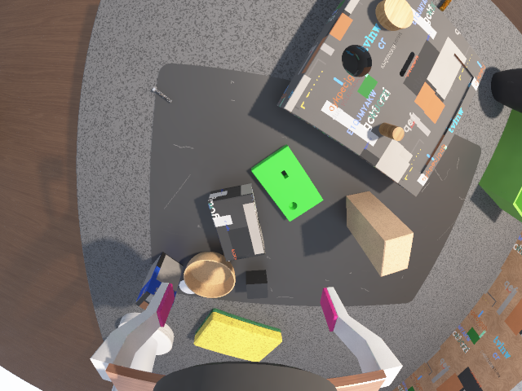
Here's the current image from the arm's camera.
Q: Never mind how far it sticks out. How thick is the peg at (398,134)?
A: Approx. 0.01 m
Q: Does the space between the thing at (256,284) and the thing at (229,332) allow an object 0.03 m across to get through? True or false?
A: True
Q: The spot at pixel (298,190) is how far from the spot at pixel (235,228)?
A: Approx. 0.07 m
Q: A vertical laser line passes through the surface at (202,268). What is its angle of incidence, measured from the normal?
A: Approx. 0°
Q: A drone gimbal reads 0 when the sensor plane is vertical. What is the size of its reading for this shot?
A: Approx. 66°
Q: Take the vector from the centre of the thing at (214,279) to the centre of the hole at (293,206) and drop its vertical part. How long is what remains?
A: Approx. 0.12 m
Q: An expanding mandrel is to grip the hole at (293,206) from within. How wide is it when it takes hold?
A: Approx. 0.01 m
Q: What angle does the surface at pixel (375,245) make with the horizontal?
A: Approx. 90°
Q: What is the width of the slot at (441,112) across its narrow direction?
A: Approx. 0.04 m
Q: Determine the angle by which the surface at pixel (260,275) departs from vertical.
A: Approx. 0°
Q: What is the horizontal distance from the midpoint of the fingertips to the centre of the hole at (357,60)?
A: Approx. 0.18 m
